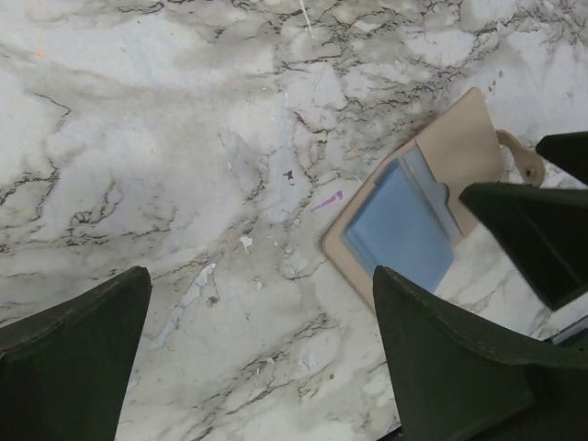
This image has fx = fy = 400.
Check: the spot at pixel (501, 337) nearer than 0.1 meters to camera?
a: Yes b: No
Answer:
a
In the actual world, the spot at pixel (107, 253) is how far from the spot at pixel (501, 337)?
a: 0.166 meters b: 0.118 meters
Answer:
a
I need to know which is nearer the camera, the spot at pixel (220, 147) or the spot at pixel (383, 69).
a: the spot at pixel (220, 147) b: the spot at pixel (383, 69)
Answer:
a
